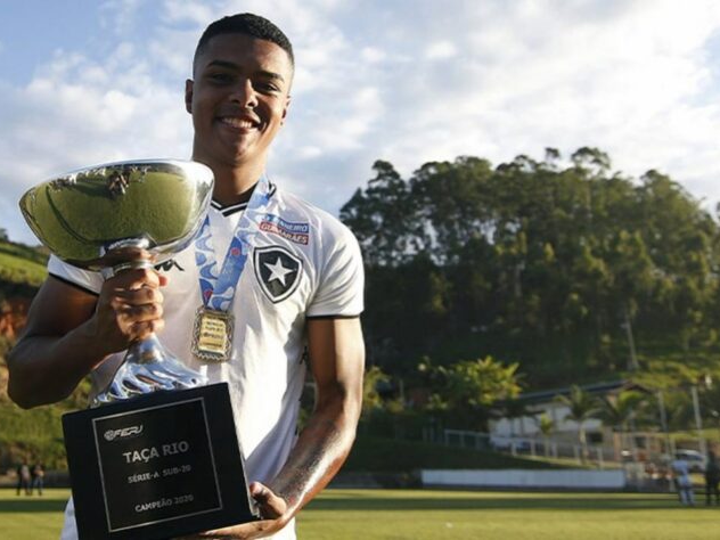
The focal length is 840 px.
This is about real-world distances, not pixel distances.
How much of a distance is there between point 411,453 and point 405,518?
92.6 feet

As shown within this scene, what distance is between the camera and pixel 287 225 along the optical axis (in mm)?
2461

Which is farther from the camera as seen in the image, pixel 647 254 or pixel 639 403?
pixel 647 254

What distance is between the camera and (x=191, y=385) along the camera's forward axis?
1963 millimetres

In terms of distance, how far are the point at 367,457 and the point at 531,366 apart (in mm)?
33401

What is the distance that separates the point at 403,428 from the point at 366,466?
21.5 feet

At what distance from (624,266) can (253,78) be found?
7866cm

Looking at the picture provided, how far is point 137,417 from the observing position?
1.85 meters

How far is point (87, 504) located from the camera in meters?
1.82

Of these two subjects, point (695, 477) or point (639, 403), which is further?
point (639, 403)

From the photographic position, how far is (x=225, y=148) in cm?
244

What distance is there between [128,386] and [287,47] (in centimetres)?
113

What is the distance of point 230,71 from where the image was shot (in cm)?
241

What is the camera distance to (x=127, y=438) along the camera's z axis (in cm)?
184

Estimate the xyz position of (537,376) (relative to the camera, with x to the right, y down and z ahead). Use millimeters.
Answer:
(15413, 9270, 72071)

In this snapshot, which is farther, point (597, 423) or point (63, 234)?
point (597, 423)

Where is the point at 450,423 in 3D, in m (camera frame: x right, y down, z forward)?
(5.46, 9.23, 50.16)

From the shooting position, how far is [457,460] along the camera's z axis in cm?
4215

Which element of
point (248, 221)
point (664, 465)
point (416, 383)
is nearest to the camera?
point (248, 221)

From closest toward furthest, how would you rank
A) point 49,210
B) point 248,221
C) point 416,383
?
point 49,210 < point 248,221 < point 416,383

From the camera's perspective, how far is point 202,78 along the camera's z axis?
2442mm

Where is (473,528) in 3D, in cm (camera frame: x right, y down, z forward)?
(190, 432, 1391)

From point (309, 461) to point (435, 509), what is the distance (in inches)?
702
